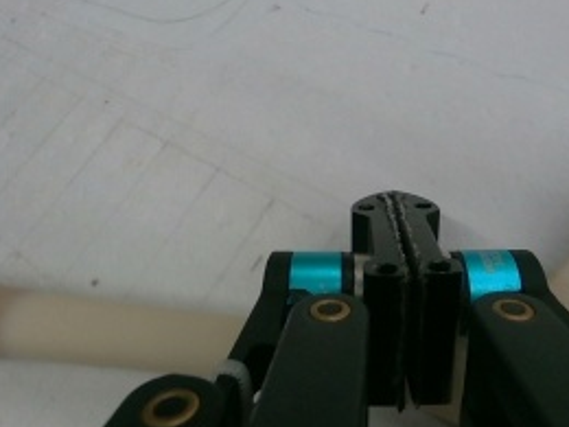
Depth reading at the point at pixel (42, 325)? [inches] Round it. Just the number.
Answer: 5
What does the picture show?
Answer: A black robot gripper with bright blue metal parts is held over a pale, marked surface with a blurry beige bar across it.
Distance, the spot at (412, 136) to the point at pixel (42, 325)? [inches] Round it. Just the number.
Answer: 4
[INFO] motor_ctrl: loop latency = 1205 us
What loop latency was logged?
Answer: The logged loop latency was 1205 us.
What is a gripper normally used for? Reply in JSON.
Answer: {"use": "grasping and holding objects"}
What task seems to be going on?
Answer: No clear task can be made out, as the gripper is closed over a mostly bare surface.
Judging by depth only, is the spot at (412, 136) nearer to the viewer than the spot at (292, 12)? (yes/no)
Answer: yes
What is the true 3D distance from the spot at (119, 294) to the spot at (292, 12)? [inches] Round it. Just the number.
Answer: 4
